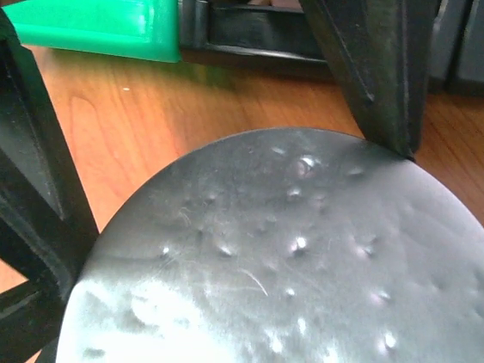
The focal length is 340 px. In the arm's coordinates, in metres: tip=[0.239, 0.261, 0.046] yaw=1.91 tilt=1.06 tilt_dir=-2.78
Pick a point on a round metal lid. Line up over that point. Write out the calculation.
Round metal lid: pixel (279, 244)
Where the gripper would land: (279, 275)
Error right in the image ≈ 0.002 m
Error up in the image ≈ -0.002 m
Image right, in the arm's axes = (cos(yaw), sin(yaw)) = (cos(1.91), sin(1.91)) = (-0.333, 0.943)
Image up, in the arm's axes = (-sin(yaw), cos(yaw)) = (-0.943, -0.333)
Move = error right × image right + error up × image up = 0.002 × (-0.333, 0.943) + (-0.002) × (-0.943, -0.333) = (0.001, 0.003) m
Goal = tip + move = (0.239, 0.261) + (0.001, 0.003) = (0.240, 0.264) m
Length of the move = √(0.001² + 0.003²) = 0.003 m
Lined up before moving (within 0.02 m)? 0.003 < 0.02, so yes
